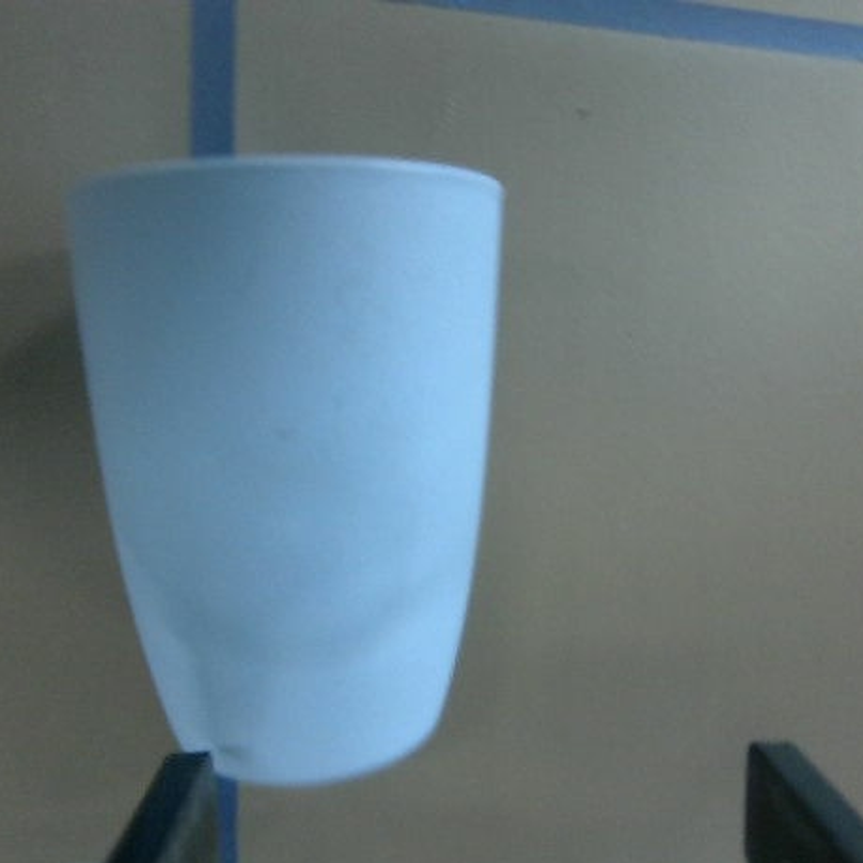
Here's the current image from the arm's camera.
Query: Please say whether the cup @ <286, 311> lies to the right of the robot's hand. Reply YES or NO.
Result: NO
